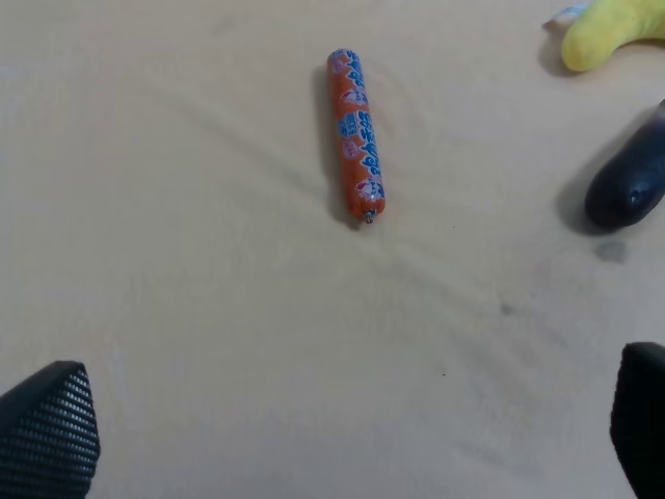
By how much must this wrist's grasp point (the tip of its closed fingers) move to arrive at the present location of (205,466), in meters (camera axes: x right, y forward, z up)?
(-0.075, 0.231, -0.091)

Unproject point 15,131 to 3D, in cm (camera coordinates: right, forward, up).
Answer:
(-24.2, 48.4, 9.0)

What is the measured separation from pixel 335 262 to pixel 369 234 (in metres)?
0.034

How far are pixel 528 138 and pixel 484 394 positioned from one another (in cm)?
21.9

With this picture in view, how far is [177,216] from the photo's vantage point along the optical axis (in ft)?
1.460

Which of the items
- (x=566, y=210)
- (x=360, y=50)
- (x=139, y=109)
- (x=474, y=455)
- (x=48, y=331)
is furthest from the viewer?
(x=360, y=50)

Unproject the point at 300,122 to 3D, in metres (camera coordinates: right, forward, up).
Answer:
(-0.027, 0.501, 0.101)

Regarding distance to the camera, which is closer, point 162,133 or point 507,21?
point 162,133

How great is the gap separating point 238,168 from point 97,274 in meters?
0.126

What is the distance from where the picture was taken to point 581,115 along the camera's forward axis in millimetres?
513

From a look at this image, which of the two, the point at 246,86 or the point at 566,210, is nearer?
the point at 566,210

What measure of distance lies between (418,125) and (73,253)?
0.891 ft

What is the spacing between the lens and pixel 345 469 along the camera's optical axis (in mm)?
352

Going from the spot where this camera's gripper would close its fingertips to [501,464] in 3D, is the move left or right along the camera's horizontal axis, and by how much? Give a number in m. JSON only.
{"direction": "right", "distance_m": 0.089}

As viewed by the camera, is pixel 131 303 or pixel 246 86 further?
pixel 246 86

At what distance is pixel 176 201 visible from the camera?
453 mm

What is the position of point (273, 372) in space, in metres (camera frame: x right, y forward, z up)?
(-0.037, 0.382, -0.074)

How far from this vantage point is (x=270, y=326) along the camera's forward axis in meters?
0.399

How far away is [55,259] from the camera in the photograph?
1.384 feet

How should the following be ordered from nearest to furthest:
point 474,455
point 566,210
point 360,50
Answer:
point 474,455 → point 566,210 → point 360,50

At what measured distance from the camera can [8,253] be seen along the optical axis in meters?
0.423

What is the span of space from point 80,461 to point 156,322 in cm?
29.3

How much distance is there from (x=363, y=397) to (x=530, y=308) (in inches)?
4.98

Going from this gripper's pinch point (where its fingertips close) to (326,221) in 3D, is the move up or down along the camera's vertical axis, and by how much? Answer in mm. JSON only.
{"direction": "up", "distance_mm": 48}

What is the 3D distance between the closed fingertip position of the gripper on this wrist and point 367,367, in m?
0.270

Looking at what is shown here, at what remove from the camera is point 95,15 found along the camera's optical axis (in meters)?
0.565

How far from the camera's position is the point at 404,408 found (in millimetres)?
373
